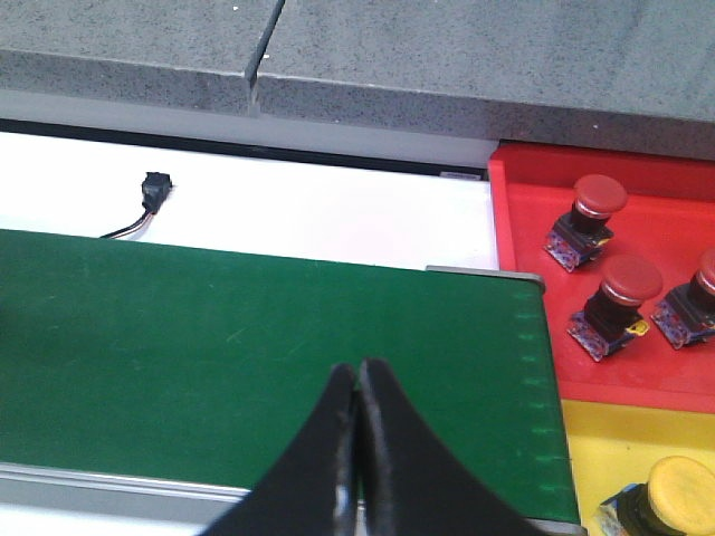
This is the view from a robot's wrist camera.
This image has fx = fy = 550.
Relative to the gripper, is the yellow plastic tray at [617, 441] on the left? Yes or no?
no
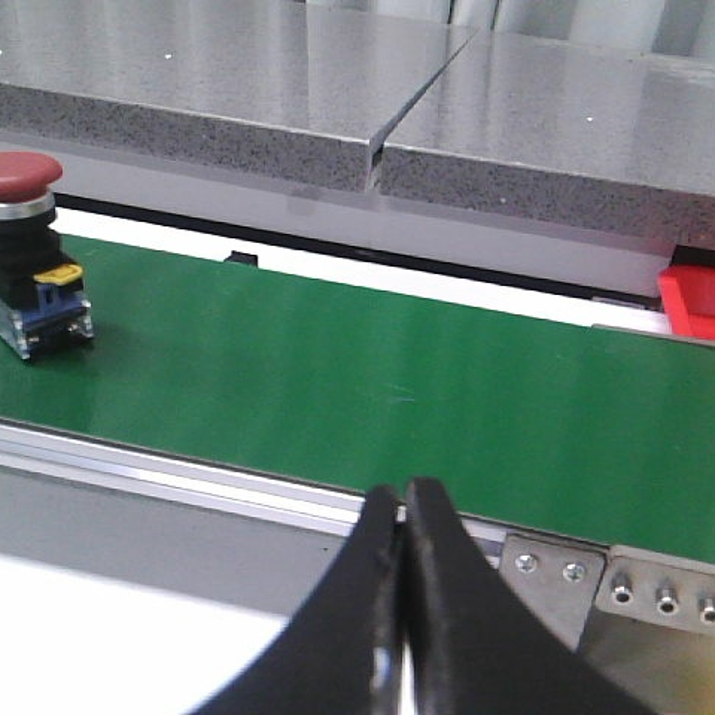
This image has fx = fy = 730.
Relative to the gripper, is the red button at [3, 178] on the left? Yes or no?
yes
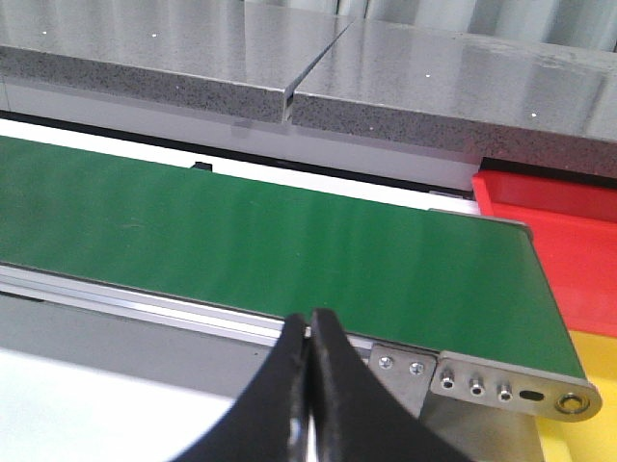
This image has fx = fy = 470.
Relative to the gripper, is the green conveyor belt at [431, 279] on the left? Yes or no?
no
